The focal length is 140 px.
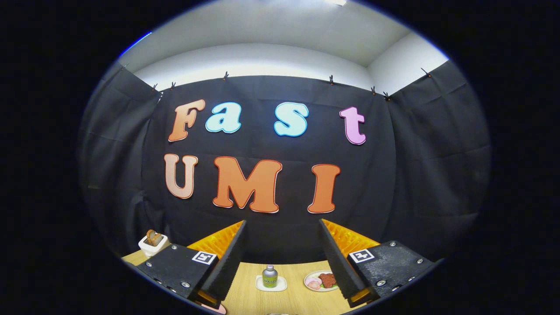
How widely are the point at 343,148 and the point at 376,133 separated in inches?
13.47

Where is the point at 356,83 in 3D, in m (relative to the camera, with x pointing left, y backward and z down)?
(-0.931, -1.401, -1.182)

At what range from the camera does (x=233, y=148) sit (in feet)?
2.434

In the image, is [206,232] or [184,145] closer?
[206,232]

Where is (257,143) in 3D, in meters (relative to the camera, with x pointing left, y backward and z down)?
(0.145, -0.752, -0.123)

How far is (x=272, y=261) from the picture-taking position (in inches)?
25.52

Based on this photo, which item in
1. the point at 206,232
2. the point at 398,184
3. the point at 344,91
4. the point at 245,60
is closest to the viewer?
the point at 206,232

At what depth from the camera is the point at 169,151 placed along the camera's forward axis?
0.715 m

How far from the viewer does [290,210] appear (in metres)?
0.711

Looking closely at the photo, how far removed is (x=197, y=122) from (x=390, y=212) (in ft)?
4.957

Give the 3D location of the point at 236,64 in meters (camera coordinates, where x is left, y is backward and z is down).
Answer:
(0.538, -1.164, -1.266)

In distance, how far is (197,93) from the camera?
0.791m

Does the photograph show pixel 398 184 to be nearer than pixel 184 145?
No

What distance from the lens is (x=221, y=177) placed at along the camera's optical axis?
0.713m

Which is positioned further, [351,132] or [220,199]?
[351,132]

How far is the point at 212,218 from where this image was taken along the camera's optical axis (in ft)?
2.234

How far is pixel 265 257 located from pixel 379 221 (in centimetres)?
78.6

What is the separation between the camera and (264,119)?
77.5 centimetres

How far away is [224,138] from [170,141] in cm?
41.5

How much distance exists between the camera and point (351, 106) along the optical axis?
2.830 feet

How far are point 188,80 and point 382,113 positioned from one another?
1.925 m

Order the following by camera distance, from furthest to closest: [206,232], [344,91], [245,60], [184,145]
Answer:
[245,60], [344,91], [184,145], [206,232]

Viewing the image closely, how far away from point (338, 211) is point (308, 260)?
0.398 m
